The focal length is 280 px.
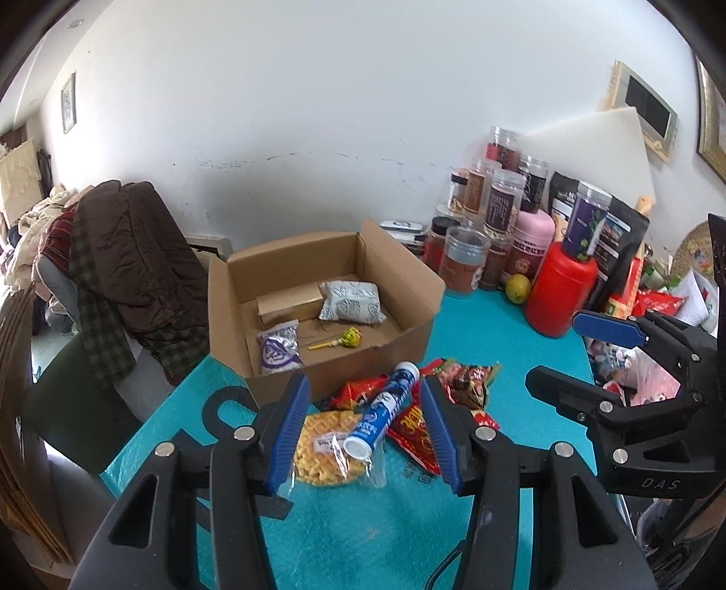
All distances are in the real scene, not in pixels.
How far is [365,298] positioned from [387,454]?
0.723 feet

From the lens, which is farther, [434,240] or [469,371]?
[434,240]

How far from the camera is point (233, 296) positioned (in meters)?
0.389

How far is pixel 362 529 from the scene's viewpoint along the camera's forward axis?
213 millimetres

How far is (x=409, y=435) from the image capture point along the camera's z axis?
27.7 cm

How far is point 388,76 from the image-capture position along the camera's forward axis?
0.441 m

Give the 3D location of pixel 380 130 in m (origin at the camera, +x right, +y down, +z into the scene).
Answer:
(0.041, -0.390, 0.528)

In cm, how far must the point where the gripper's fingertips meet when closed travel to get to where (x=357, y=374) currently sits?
19.5

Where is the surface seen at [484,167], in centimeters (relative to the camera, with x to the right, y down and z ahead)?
(21.5, -24.5, 41.1)

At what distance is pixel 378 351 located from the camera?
0.991 ft

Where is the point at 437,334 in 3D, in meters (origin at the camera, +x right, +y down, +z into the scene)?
(0.118, 0.043, 0.424)

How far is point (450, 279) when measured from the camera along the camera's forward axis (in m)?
0.478

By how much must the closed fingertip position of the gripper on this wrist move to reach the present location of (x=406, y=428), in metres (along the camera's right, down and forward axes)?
(0.049, 0.096, 0.148)

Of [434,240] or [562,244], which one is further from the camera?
[434,240]

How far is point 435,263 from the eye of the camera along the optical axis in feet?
1.770

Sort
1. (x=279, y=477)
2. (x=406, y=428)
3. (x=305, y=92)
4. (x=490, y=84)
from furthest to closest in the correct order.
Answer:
(x=305, y=92), (x=490, y=84), (x=406, y=428), (x=279, y=477)

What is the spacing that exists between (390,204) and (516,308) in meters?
0.372

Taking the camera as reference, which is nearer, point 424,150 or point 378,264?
point 378,264

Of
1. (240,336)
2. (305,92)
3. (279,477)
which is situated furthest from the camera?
(305,92)

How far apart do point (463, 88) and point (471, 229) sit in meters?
0.310

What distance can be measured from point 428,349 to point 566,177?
45.1 cm

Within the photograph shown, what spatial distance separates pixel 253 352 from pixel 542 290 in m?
0.473

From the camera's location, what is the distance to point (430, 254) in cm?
54.3

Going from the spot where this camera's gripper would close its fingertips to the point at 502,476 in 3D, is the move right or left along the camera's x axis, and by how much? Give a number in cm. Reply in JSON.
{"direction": "right", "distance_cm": 3.6}

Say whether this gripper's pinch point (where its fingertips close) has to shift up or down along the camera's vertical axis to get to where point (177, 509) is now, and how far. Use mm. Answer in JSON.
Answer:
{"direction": "down", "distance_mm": 18}

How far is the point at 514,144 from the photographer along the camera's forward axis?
42.8 centimetres

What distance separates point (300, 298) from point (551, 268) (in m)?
0.405
